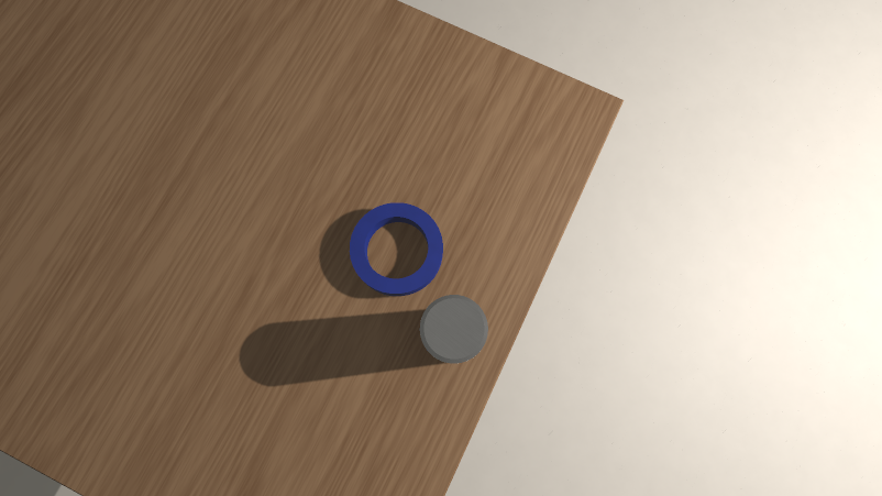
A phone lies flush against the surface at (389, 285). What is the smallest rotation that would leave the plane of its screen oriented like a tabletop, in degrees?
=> 0
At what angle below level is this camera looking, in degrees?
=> 77
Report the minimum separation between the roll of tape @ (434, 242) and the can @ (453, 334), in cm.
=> 3
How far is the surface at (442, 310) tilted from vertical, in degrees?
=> 90
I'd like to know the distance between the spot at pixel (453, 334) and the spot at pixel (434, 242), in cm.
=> 15
